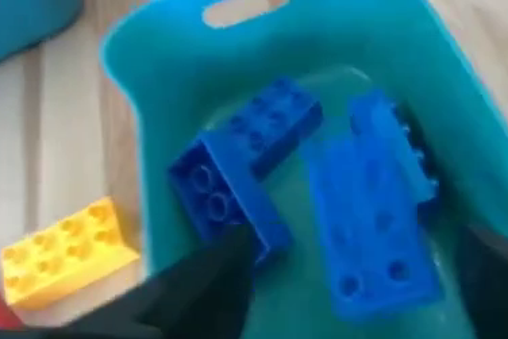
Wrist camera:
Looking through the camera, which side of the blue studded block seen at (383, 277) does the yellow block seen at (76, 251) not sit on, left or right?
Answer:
right
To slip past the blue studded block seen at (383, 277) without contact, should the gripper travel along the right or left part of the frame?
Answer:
left
